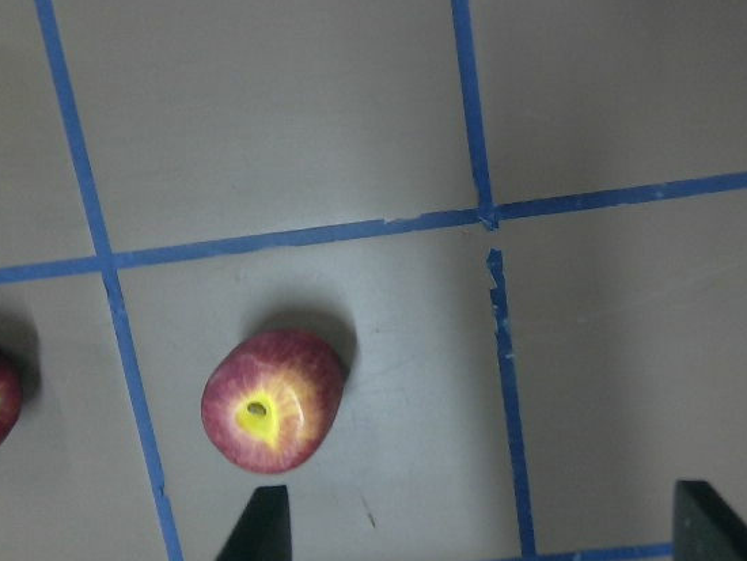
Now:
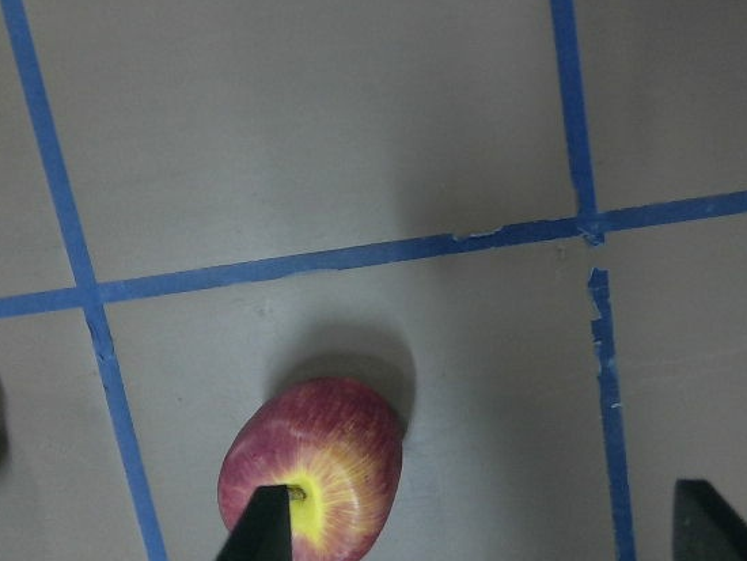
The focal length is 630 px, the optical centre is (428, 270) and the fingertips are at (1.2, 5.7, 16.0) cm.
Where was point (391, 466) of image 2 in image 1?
[330, 391]
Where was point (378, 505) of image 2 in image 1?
[318, 417]
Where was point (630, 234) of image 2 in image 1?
[518, 222]
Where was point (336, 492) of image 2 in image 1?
[286, 406]
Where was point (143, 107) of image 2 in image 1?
[149, 120]
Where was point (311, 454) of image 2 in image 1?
[268, 378]
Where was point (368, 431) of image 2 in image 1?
[312, 364]
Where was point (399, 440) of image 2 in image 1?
[341, 378]
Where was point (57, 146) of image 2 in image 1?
[84, 146]
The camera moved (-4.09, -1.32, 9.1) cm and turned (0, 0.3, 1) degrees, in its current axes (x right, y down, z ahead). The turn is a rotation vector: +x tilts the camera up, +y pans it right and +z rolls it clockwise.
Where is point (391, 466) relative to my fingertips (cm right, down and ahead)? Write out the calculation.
In image 1: (330, 391)
Lens distortion: small
With the camera's turn undone = (330, 391) rotated by (0, -0.3, -1) degrees = (329, 393)
Disparity in y = 393 − 466 = -73 px
Pixels from centre = 393 − 270 = 123 px
Depth = (focal length × move down − pixels from centre × move ahead) ÷ disparity = (630 × (-1.32) − 123 × 9.1) ÷ (-73) = (-831.6 − 1119.3) ÷ (-73) = -1950.9 ÷ (-73) = 26.7 cm
Right of the camera = (x − centre x) × depth ÷ focal length = (391 − 428) × 26.7 ÷ 630 = -1.6 cm
Down from the camera = (y − centre y) × depth ÷ focal length = (466 − 270) × 26.7 ÷ 630 = 8.3 cm
Offset = (right, down, depth) − fingertips = (-1.6, 8.3, 26.7) − (1.2, 5.7, 16.0) = (-2.8, 2.6, 10.7) cm
Between the fingers? no
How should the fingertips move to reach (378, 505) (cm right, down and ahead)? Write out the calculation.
In image 1: (318, 417)
Lens distortion: small
With the camera's turn undone = (318, 417) rotated by (0, -0.3, -1) degrees = (317, 419)
Disparity in y = 419 − 505 = -86 px
Pixels from centre = 419 − 270 = 149 px
Depth = (focal length × move down − pixels from centre × move ahead) ÷ disparity = (630 × (-1.32) − 149 × 9.1) ÷ (-86) = (-831.6 − 1355.9) ÷ (-86) = -2187.5 ÷ (-86) = 25.4 cm
Right of the camera = (x − centre x) × depth ÷ focal length = (378 − 428) × 25.4 ÷ 630 = -2.0 cm
Down from the camera = (y − centre y) × depth ÷ focal length = (505 − 270) × 25.4 ÷ 630 = 9.5 cm
Offset = (right, down, depth) − fingertips = (-2.0, 9.5, 25.4) − (1.2, 5.7, 16.0) = (-3.2, 3.8, 9.4) cm
Between the fingers? no
